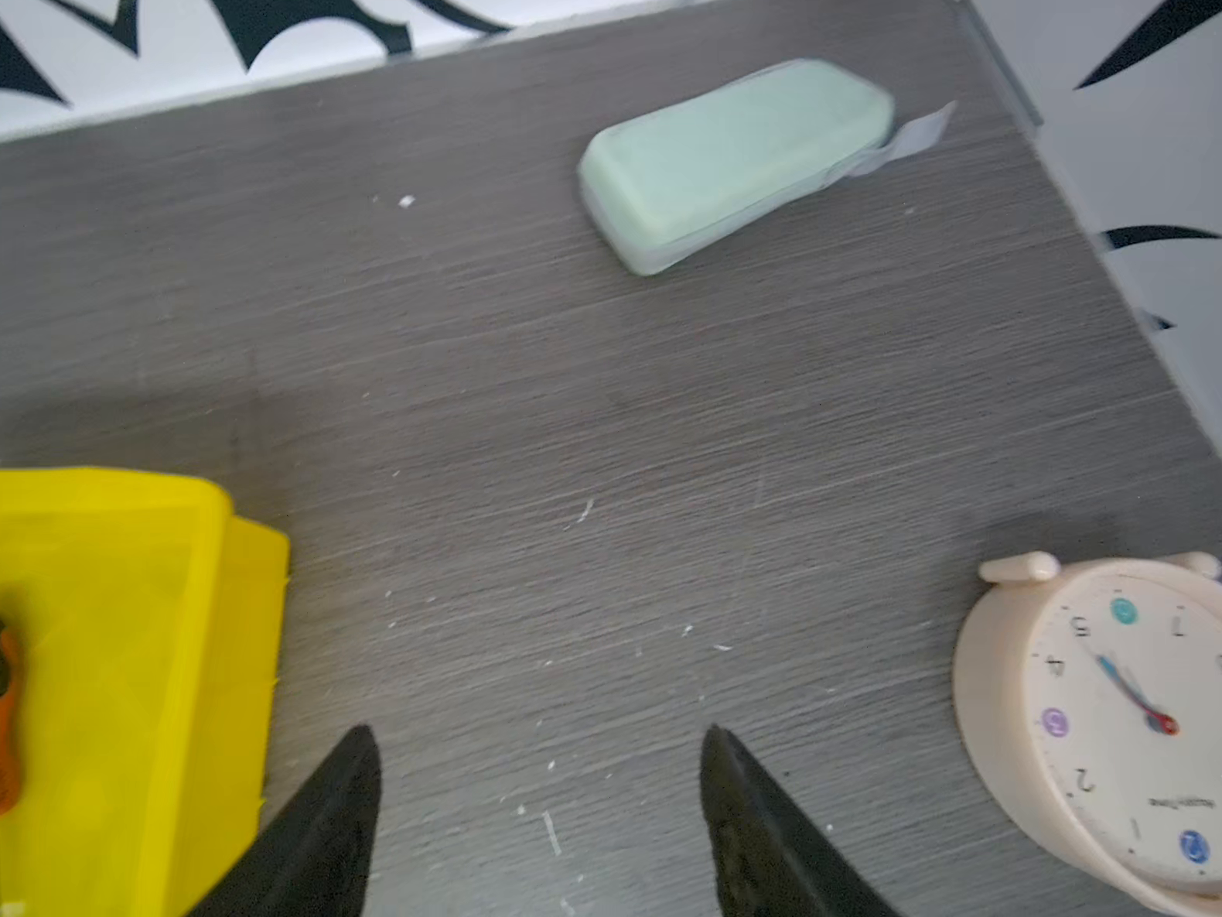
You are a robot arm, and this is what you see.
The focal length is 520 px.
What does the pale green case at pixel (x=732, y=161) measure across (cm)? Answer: 7 cm.
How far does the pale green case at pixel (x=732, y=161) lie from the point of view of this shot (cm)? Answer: 27 cm.
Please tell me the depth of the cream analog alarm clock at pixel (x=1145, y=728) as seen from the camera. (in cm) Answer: 20 cm.
